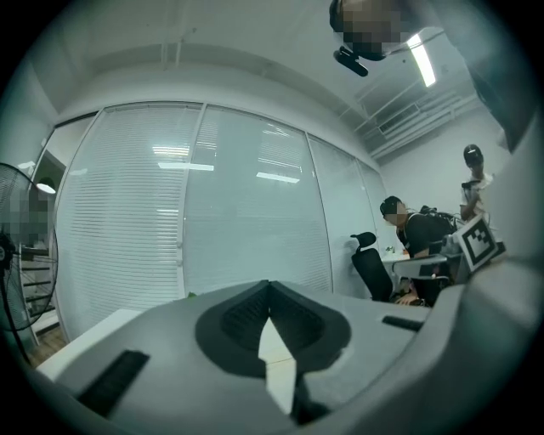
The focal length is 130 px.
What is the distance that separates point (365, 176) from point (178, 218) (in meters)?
2.530

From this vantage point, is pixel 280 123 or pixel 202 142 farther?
pixel 280 123

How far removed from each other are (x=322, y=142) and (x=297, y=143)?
494mm

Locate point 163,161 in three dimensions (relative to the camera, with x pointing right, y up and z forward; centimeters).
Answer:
(-68.4, 34.8, 62.5)

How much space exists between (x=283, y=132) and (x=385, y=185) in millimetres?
2758

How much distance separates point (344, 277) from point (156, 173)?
5.553 feet

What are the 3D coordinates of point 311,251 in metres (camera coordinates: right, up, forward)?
(0.300, -0.264, 0.949)

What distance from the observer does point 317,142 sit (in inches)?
54.58

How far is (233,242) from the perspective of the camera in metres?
0.721

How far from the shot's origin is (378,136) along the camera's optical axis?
224.6cm

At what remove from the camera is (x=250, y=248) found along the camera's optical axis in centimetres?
75.6

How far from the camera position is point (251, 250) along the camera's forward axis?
0.756 metres

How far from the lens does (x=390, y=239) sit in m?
1.876

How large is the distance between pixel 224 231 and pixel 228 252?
4.88 inches

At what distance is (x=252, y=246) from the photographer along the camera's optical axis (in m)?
0.766

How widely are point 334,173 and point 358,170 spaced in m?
0.798

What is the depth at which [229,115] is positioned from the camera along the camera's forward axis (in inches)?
36.36

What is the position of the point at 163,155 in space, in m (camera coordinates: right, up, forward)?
(-0.702, 0.401, 0.630)

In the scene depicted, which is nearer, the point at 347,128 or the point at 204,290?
the point at 204,290

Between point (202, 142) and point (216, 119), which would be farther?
point (216, 119)

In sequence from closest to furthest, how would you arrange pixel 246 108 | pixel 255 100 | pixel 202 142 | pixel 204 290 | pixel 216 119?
pixel 204 290, pixel 202 142, pixel 216 119, pixel 246 108, pixel 255 100

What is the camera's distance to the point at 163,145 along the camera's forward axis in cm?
63.8

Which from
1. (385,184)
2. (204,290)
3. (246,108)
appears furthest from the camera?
(385,184)
